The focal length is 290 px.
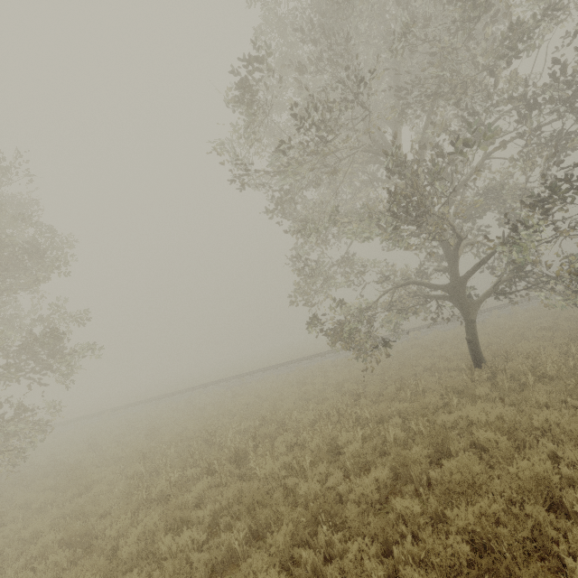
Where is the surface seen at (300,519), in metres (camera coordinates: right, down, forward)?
(0.20, 4.08, 5.11)

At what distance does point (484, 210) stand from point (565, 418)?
10213mm

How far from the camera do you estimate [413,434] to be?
24.7ft

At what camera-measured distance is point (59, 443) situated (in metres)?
18.6

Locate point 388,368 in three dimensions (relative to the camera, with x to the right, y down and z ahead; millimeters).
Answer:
(5460, 4324, 15812)

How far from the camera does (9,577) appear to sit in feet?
19.4

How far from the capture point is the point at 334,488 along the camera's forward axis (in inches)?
245

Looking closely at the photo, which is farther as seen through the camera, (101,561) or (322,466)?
(322,466)

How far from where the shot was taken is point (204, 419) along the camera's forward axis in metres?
14.2

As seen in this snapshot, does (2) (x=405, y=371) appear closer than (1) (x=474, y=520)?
No

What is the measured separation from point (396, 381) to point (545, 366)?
4.68m

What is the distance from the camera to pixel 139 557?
5664 mm

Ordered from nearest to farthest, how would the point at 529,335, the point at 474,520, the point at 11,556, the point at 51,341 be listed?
the point at 474,520, the point at 11,556, the point at 51,341, the point at 529,335

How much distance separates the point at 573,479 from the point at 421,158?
10.6 m

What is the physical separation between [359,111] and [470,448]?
42.8 feet

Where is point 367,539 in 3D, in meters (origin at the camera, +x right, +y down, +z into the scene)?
(1.19, 3.81, 4.39)

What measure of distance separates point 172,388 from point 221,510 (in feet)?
109

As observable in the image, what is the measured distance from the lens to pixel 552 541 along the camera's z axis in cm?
402

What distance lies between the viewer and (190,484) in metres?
8.33

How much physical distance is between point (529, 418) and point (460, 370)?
223 inches

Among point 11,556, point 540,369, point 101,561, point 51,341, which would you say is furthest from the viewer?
point 51,341

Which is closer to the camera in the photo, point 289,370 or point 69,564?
point 69,564
